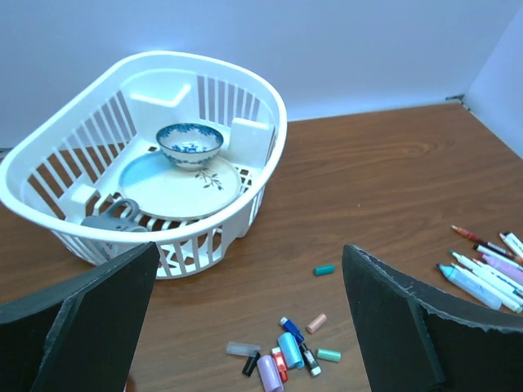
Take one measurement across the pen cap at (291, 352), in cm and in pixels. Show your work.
Real size ≈ 4.6 cm
Opposite edges: (283, 333), (298, 367)
Size in pixels = √((298 − 283)² + (367 − 333)²) = 37 px
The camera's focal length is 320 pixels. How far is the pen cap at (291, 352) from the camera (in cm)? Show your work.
Distance = focal length × real size / size in pixels = 320 × 4.6 / 37 = 39.8 cm
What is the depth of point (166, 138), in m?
0.586
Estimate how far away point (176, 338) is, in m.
0.427
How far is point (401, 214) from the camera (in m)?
0.595
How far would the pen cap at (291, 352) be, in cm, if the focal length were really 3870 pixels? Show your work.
Distance = focal length × real size / size in pixels = 3870 × 4.6 / 37 = 481.1 cm
